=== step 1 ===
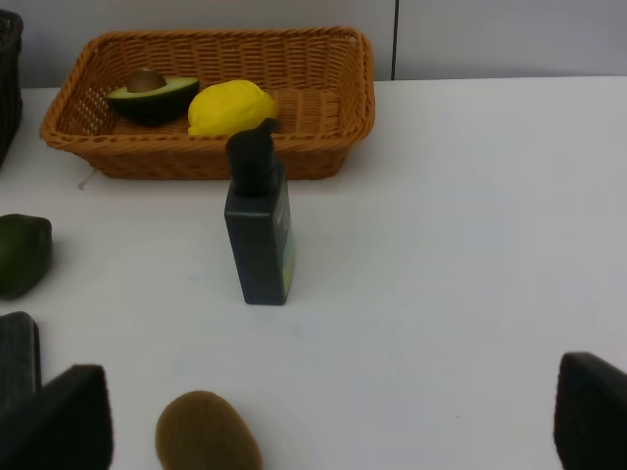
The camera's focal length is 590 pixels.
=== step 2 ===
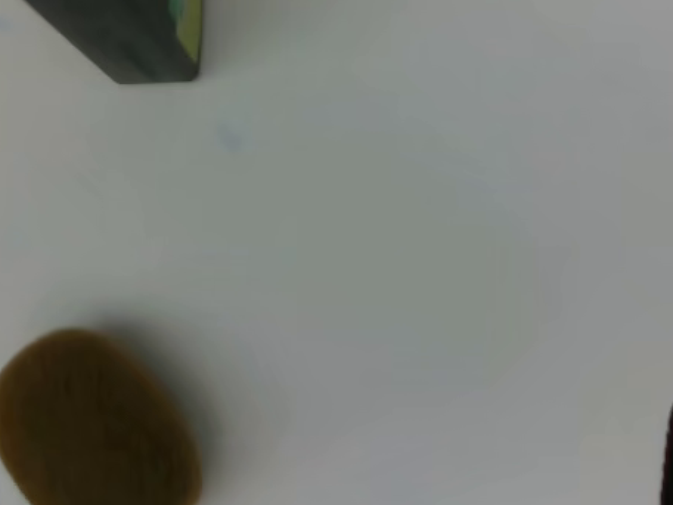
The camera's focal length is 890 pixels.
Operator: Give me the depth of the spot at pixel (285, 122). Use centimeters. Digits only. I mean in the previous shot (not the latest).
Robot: 63.1
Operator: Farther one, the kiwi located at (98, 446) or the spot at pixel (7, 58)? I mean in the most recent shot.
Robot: spot at pixel (7, 58)
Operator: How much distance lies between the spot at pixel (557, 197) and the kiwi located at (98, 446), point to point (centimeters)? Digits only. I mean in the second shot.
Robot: 18.5
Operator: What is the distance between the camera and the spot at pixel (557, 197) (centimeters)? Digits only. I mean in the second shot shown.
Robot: 33.1
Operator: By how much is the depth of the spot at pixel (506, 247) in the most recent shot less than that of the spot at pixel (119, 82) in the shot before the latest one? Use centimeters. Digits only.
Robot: 32.7
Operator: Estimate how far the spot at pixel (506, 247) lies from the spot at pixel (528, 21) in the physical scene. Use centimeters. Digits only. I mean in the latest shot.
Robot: 8.7
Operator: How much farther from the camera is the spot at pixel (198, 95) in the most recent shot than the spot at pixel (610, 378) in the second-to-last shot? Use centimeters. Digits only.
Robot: 24.2
